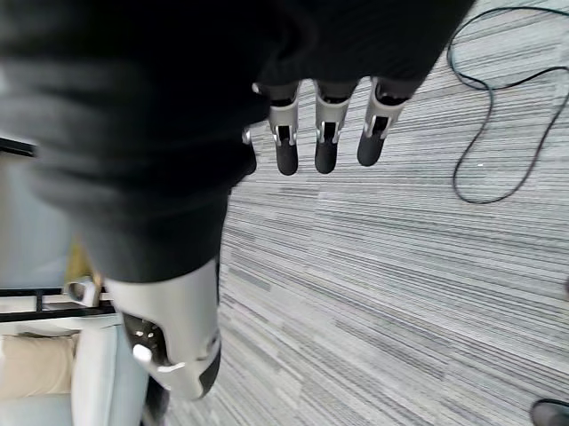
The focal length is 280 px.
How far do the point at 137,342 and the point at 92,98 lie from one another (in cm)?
6.0

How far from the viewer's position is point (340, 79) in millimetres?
74

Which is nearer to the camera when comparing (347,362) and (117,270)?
(117,270)

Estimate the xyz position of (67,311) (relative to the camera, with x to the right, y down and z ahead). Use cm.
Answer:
(-68.3, 28.5, 93.2)

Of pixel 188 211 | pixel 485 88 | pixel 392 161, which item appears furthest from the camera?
pixel 392 161

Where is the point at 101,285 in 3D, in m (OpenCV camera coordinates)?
(-0.613, 0.215, 1.010)

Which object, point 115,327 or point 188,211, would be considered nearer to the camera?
point 188,211

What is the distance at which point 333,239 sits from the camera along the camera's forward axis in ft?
2.673

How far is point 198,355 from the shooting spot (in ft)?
0.270

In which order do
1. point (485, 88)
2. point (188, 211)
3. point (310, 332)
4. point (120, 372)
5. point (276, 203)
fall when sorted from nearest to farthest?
point (188, 211) → point (485, 88) → point (310, 332) → point (276, 203) → point (120, 372)

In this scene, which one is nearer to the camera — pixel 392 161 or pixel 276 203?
pixel 392 161

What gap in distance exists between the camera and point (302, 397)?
821 mm

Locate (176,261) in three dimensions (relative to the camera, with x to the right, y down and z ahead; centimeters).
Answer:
(-2.2, 0.8, 6.4)

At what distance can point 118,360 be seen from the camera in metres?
1.229

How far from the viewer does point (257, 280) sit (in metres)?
1.039

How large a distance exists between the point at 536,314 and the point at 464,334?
123 mm

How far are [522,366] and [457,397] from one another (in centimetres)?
13.2

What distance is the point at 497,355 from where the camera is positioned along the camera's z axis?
0.509 m

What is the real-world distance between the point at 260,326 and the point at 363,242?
1.610 ft

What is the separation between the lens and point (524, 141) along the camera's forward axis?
52.1 centimetres

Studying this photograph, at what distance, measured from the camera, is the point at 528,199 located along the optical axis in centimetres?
50.9

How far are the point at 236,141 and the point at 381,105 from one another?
8.6 cm

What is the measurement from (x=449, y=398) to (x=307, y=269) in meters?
0.453
